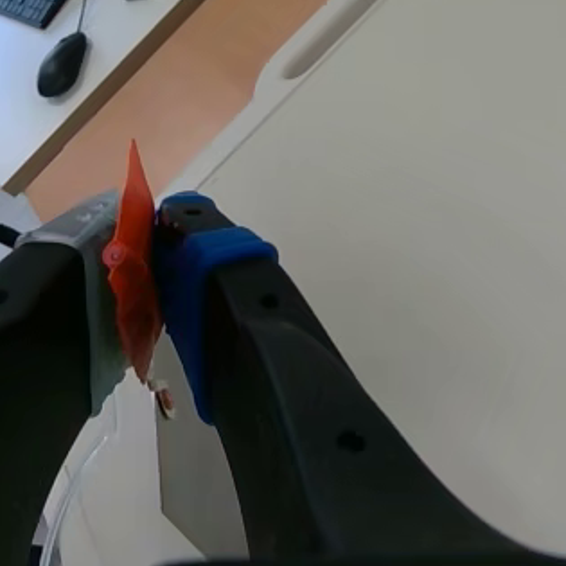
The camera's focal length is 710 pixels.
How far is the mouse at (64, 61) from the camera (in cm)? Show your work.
Physical size ≈ 10.0 cm
Endpoints: (46, 98), (79, 32)
Size in the image = √((79 − 46)² + (98 − 32)²) = 74 px
Depth = focal length × physical size ÷ size in the image = 710 × 10.0 ÷ 74 = 95.9 cm
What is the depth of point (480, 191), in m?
0.279
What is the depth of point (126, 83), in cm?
84.5
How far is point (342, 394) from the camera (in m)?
0.072
